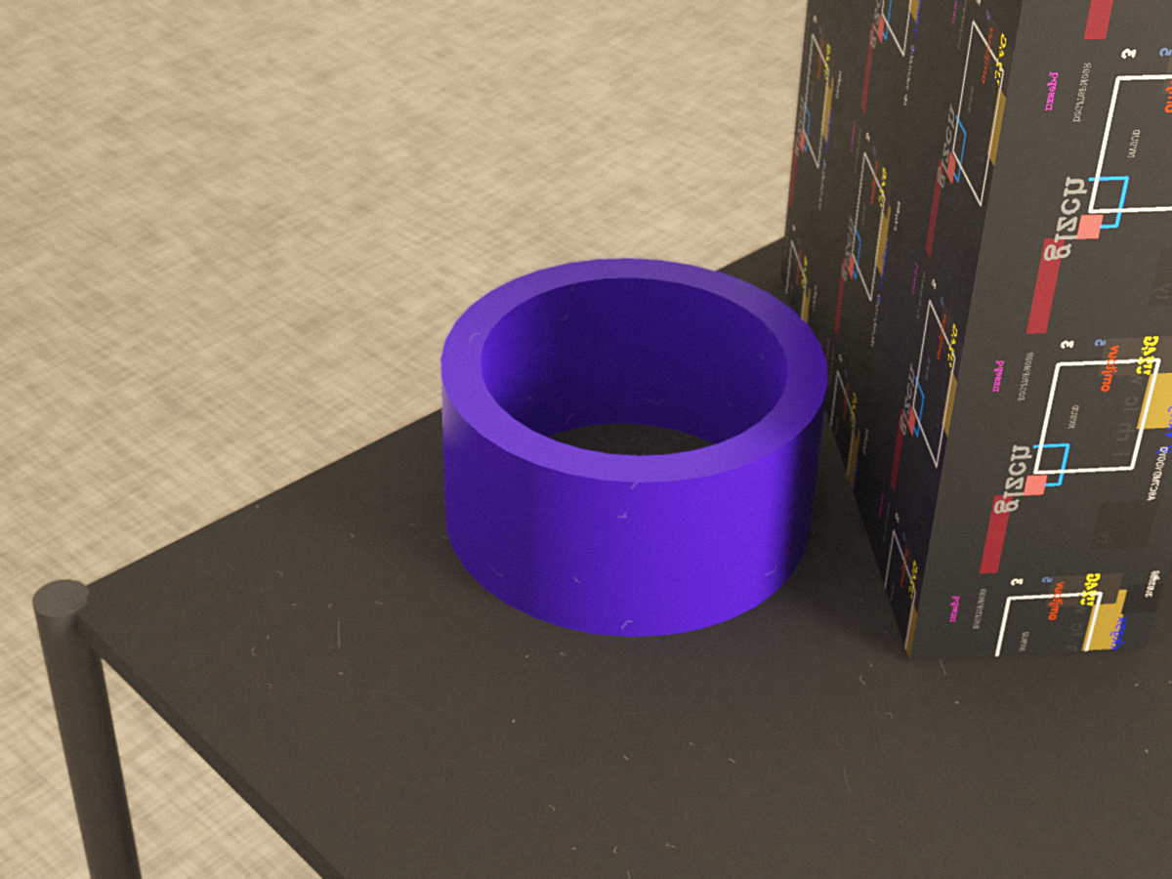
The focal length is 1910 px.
Can you tell how far the surface at [168, 312] is from the camera? No need to be exact. 1129 mm
Depth order question: does the surface at [233, 475] come after the surface at [481, 624] going away from the camera? yes
Estimate how far from the lens the surface at [317, 201] is. No need to be exact. 1233 mm
